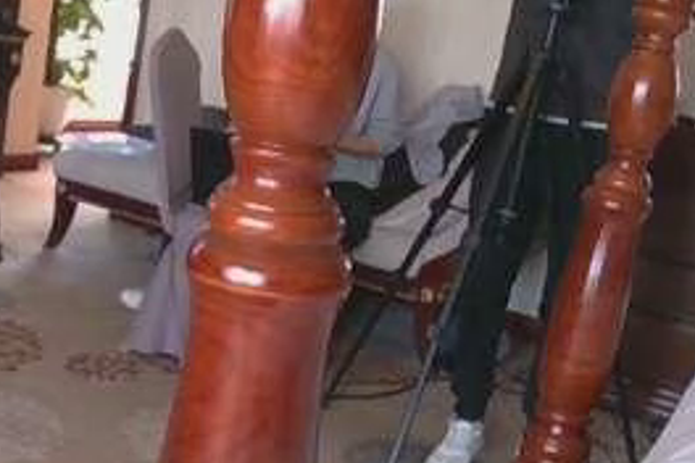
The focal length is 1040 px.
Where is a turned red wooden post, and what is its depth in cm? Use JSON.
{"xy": [269, 269], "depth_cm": 53.3}
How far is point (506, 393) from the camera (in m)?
3.156
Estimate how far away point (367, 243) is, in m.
3.294
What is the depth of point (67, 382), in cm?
262.2
